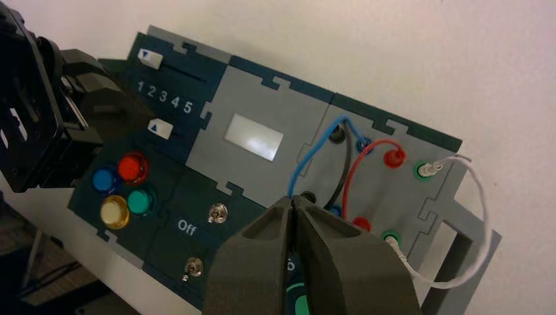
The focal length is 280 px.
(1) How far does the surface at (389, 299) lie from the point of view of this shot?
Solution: about 0.069 meters
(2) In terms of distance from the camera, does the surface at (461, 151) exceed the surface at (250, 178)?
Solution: yep
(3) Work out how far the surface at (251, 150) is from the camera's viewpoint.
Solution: about 0.236 meters
